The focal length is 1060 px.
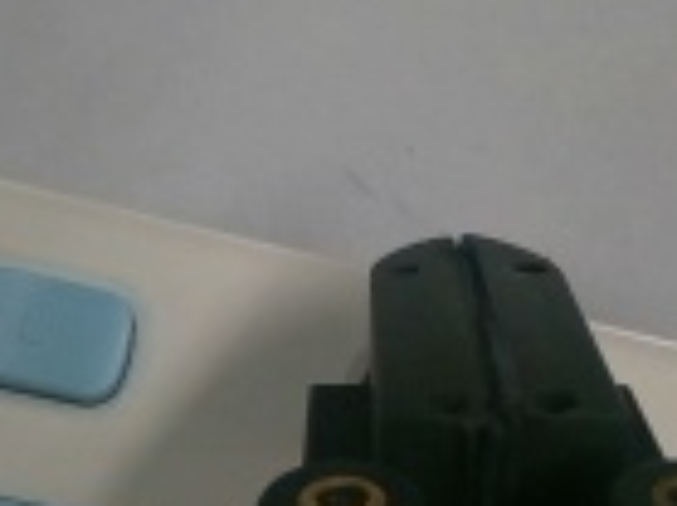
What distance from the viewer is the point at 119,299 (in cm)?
10.7

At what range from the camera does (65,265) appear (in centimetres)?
10.8

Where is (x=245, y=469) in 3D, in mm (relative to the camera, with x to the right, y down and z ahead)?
(-9, 21, 104)

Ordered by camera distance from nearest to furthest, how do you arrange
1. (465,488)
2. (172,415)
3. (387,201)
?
(465,488) < (172,415) < (387,201)

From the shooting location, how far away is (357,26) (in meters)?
0.158

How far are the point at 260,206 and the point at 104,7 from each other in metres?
0.037

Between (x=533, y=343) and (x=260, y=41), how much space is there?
82 millimetres

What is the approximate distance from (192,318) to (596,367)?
4.3 cm

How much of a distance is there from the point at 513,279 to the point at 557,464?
0.025m

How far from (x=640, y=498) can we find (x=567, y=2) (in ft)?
0.374

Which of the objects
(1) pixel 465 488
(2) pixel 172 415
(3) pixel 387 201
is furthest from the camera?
(3) pixel 387 201

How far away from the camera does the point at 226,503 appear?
103 millimetres

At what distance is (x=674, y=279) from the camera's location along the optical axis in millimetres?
156

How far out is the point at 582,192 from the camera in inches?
6.20

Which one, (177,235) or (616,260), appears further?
(616,260)

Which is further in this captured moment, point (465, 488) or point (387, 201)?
point (387, 201)

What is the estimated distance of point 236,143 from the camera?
148 millimetres

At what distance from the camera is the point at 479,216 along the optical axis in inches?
6.01

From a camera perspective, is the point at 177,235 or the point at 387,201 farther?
the point at 387,201

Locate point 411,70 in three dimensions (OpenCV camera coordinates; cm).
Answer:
(1.1, -2.7, 15.8)

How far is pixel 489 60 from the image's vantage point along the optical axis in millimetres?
161

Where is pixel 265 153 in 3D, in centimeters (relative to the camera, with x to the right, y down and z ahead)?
(-1.0, -1.4, 14.9)
